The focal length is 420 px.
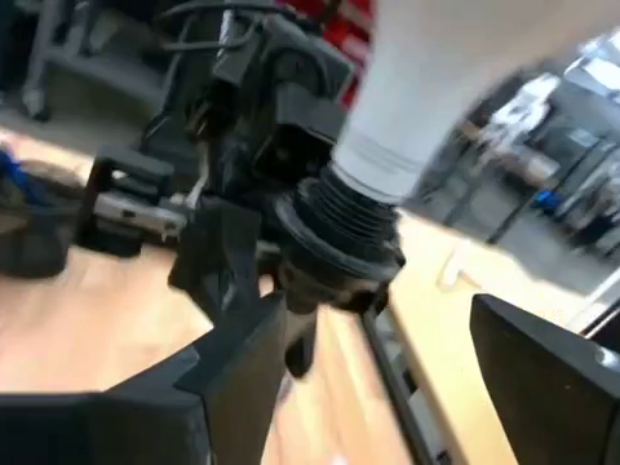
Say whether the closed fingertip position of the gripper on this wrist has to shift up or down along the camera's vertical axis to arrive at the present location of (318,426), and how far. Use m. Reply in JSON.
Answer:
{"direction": "down", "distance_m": 0.208}

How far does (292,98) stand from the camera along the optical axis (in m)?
0.235

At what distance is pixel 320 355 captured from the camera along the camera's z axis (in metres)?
0.581

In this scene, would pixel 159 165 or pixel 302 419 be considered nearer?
pixel 159 165

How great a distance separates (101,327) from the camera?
458 millimetres

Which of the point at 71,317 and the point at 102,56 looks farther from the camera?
the point at 102,56

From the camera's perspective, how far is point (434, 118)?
0.139 m

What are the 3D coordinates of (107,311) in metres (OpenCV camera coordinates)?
(-0.224, 0.089, 0.478)

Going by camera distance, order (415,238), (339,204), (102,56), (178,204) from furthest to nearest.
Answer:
(102,56) → (415,238) → (178,204) → (339,204)

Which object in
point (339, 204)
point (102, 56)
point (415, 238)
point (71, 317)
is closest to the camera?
point (339, 204)

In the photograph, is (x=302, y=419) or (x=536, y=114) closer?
(x=302, y=419)

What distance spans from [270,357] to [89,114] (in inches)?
103.22

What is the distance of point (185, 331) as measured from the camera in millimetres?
506

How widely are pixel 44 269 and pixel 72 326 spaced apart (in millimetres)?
75

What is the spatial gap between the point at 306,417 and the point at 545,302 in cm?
98.7

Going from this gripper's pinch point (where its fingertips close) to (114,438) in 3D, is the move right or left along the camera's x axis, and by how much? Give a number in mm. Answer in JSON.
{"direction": "left", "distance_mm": 36}

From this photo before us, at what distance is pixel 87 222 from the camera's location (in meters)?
0.214

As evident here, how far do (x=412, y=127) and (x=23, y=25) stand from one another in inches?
101.12

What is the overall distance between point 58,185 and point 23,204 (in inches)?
3.19

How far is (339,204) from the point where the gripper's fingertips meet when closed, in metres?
0.051

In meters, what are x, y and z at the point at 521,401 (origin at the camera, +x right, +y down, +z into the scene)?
(0.041, 0.033, 0.078)

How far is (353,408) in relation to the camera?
1.746 feet

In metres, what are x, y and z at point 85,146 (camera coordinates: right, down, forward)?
(-1.082, -0.416, 2.091)

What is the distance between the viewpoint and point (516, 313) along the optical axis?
0.087 m

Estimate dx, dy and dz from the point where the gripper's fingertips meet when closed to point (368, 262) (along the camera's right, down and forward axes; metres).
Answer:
(0.004, -0.008, 0.045)

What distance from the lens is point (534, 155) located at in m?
3.249

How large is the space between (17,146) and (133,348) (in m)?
0.372
